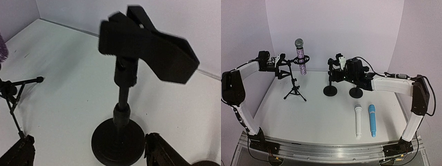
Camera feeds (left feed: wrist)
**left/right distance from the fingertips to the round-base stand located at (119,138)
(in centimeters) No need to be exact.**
Close to 6 centimeters right.

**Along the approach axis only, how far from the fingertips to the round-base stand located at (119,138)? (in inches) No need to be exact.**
5 inches ahead.

